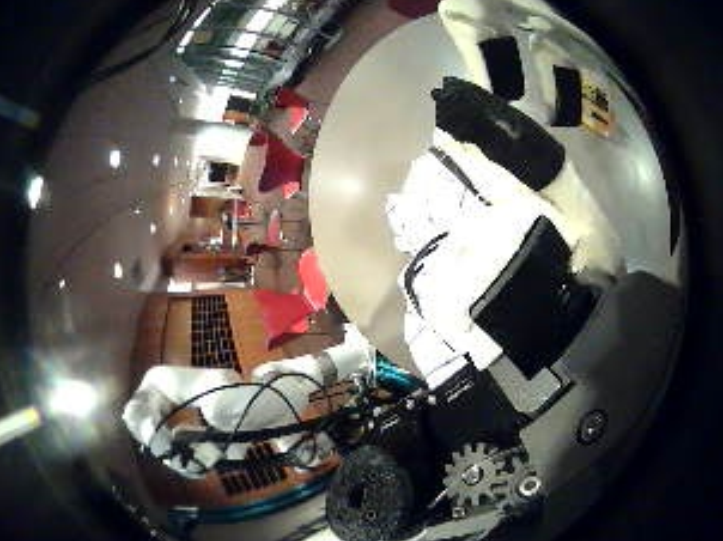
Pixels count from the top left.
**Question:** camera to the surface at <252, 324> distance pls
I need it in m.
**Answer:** 3.391 m

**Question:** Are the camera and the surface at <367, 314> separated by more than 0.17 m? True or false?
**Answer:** true

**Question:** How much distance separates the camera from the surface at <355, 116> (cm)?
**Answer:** 43.1 cm

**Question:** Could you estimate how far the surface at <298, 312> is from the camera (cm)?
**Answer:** 121.9 cm

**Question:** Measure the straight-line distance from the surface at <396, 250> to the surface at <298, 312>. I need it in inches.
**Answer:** 41.7 in

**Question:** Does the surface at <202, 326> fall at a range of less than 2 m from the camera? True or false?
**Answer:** false

